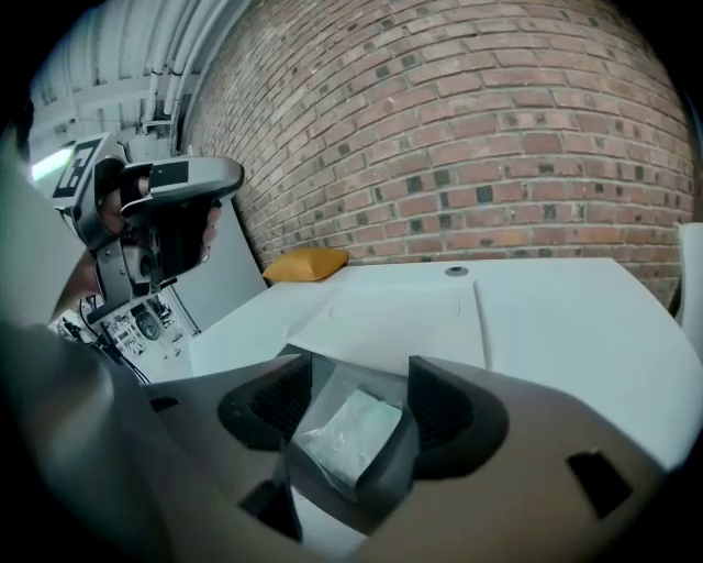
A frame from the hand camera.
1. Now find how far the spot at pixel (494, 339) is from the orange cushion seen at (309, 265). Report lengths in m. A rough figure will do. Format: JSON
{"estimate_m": 0.49}
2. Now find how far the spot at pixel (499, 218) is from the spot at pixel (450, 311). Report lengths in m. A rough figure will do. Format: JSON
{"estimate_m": 0.36}
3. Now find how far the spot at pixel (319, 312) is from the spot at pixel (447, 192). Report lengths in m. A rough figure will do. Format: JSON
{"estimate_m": 0.42}
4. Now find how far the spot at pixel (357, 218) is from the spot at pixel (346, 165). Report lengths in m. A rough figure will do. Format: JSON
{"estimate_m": 0.18}
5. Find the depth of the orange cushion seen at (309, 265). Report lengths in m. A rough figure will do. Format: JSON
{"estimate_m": 0.51}
